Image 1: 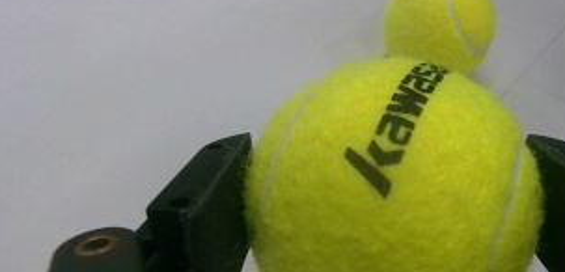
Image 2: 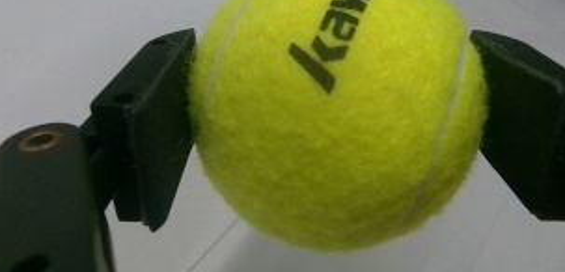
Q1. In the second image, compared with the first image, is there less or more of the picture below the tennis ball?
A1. More

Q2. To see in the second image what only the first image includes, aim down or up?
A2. Up

